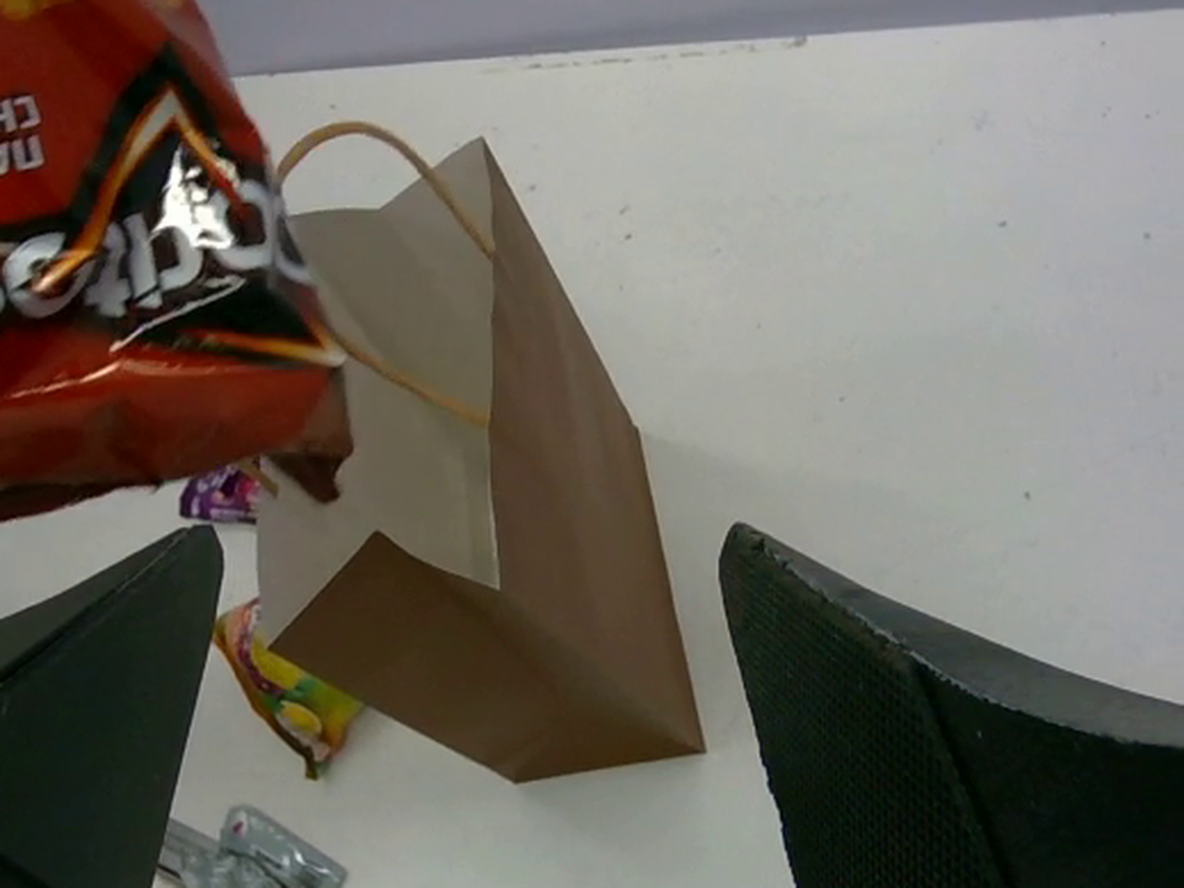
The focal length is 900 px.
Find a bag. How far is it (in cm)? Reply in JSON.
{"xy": [420, 612], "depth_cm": 31.0}
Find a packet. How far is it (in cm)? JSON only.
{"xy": [21, 293], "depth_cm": 20.1}
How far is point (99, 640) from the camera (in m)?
0.102
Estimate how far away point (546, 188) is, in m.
0.736
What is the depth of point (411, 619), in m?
0.314
